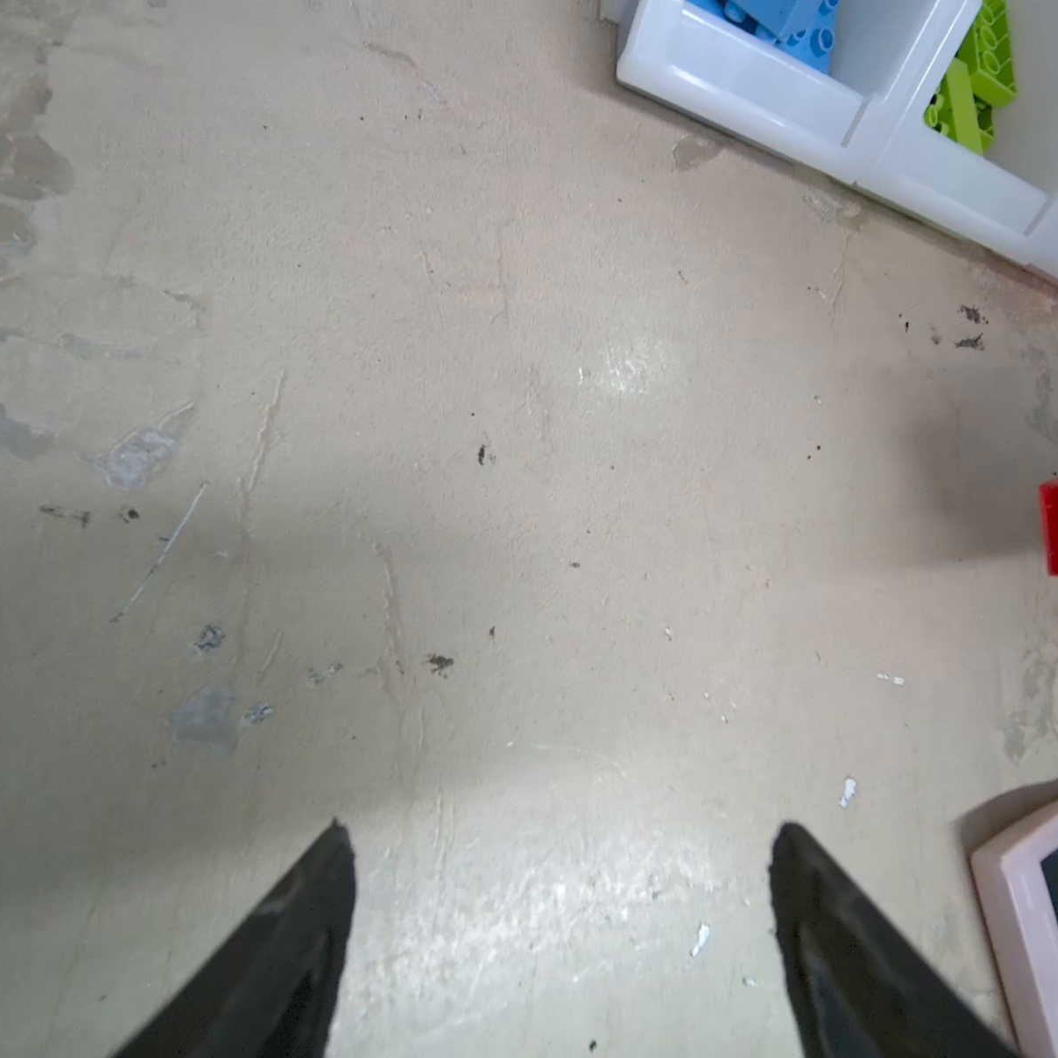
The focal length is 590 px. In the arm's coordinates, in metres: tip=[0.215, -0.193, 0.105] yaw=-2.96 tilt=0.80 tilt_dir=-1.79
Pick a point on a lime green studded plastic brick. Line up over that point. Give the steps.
Lime green studded plastic brick: at (986, 49)
Spot straight below the gripper: (439, 772)
Gap right in the picture ~ 0.267 m
Gap up in the picture ~ 0.327 m
Picture right, in the arm's axes = (cos(yaw), sin(yaw)) = (cos(-2.96), sin(-2.96)) = (-0.984, -0.181)
Picture up, in the arm's axes = (-sin(yaw), cos(yaw)) = (0.181, -0.984)
Move = gap right * picture right + gap up * picture up = 0.267 * (-0.984, -0.181) + 0.327 * (0.181, -0.984) = (-0.204, -0.370) m
Target = tip + move = (0.215, -0.193) + (-0.204, -0.370) = (0.011, -0.563) m
Distance to move = sqrt((-0.204)**2 + (-0.370)**2) = 0.423 m
Already lined up (within 0.02 m)? 0.423 >= 0.02, so no
